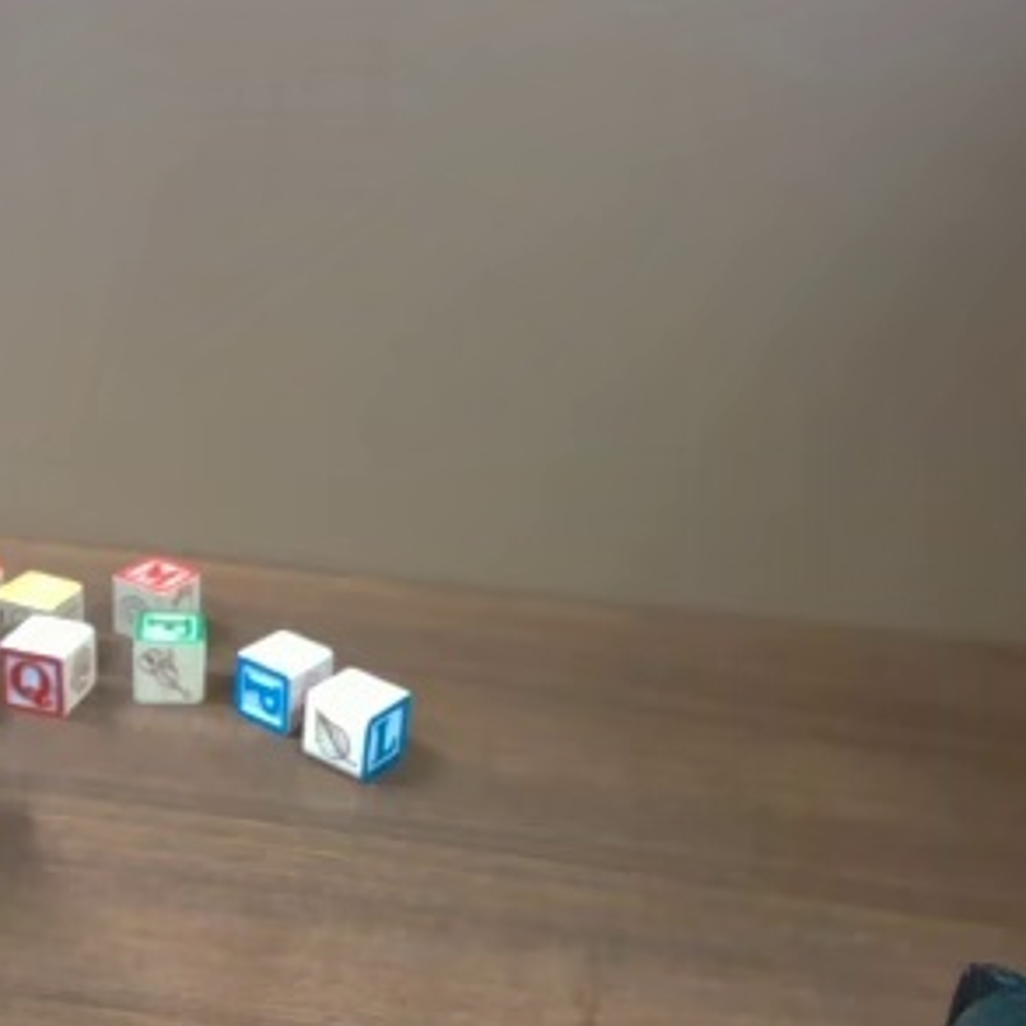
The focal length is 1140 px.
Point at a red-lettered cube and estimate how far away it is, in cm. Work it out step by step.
Pixel: (50, 642)
Edges: (49, 618), (49, 716)
Size in the image = 716 − 618 = 98 px
Actual size ≈ 4.1 cm
Distance from the camera = focal length × actual size / size in the image = 1140 × 4.1 / 98 = 47.7 cm
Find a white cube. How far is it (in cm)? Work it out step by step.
Pixel: (355, 705)
Edges: (308, 697), (405, 746)
Size in the image = √((405 − 308)² + (746 − 697)²) = 109 px
Actual size ≈ 4.4 cm
Distance from the camera = focal length × actual size / size in the image = 1140 × 4.4 / 109 = 46.0 cm
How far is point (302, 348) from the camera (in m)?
0.591
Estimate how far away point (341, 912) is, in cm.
38.3
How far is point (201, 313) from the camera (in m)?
0.585
